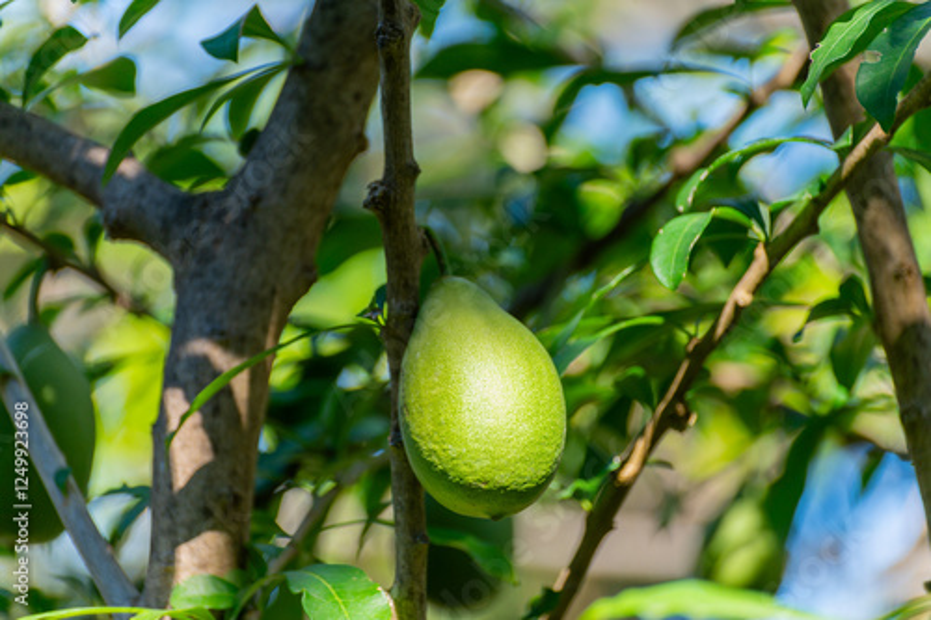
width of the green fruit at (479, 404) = 73 mm
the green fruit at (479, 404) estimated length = 108 mm
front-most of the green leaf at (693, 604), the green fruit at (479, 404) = the green leaf
